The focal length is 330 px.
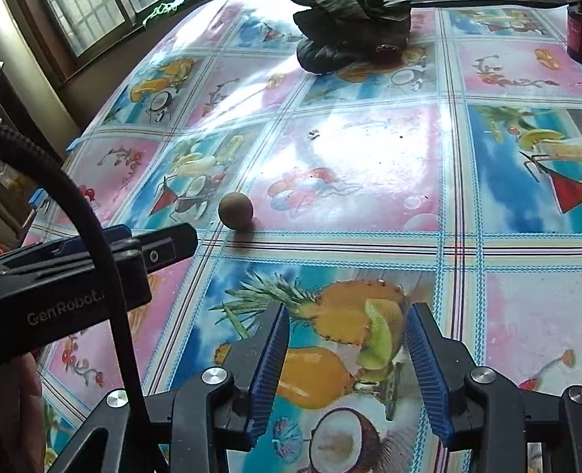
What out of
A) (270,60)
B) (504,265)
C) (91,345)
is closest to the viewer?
(504,265)

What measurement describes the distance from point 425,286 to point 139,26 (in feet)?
5.783

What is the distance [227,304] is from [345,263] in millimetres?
70

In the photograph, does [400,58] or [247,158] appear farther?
[400,58]

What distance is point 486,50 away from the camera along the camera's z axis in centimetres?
26.0

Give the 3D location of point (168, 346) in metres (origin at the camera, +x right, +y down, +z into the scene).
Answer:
(-0.074, 0.064, 0.180)

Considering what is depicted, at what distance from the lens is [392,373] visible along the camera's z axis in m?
0.127

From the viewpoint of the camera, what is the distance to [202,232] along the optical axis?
23.0 centimetres

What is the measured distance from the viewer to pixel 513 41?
0.850 ft

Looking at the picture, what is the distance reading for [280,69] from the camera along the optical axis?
373mm

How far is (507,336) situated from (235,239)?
0.536 feet

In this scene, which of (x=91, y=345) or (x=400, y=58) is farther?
(x=400, y=58)

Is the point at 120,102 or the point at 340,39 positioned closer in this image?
the point at 340,39

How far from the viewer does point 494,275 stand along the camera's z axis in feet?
0.437

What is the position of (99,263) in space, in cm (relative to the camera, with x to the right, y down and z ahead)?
(-3.7, 0.5, 5.7)

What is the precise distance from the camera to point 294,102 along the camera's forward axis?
1.002 ft

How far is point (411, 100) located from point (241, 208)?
160 mm

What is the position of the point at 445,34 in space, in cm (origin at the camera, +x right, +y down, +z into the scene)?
(17.3, -24.0, 30.8)

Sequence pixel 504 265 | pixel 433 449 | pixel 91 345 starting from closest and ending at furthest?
pixel 433 449
pixel 504 265
pixel 91 345

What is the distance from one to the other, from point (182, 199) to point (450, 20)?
0.394m

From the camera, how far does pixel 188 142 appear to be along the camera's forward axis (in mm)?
337

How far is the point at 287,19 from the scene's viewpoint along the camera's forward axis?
42.1cm

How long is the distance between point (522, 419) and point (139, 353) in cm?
19.9
